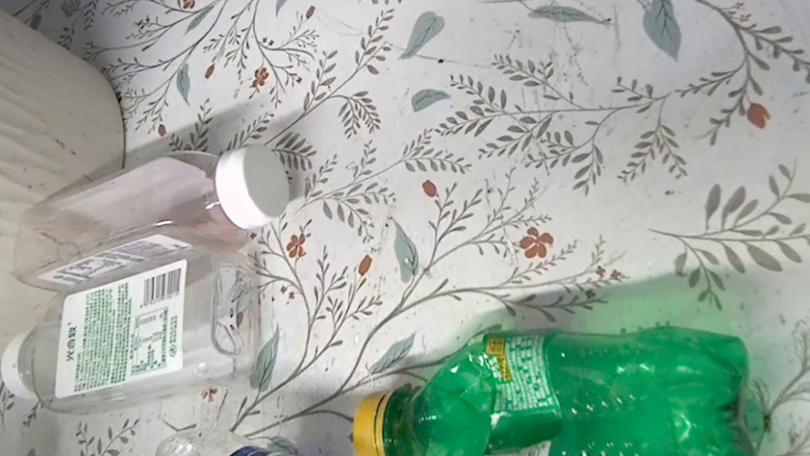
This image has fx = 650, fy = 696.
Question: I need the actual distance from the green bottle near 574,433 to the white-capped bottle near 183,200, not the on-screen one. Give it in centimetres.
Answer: 22.2 cm

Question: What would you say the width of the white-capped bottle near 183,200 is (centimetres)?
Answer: 5.0 cm

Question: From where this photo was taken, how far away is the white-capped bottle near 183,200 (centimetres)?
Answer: 33.7 cm

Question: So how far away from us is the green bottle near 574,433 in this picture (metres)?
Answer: 0.226 m

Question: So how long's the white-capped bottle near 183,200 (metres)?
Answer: 0.161 m

